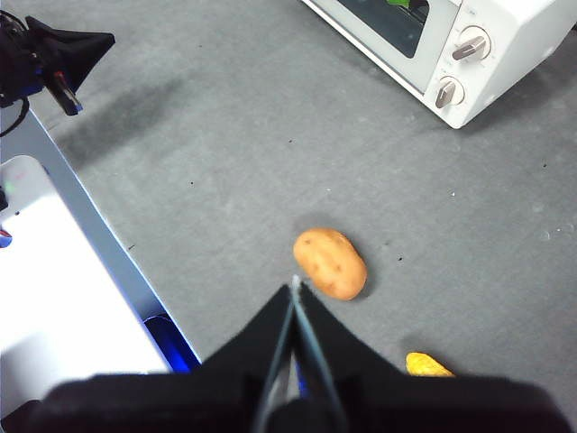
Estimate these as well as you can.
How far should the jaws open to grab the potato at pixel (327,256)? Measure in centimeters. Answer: ~5.7cm.
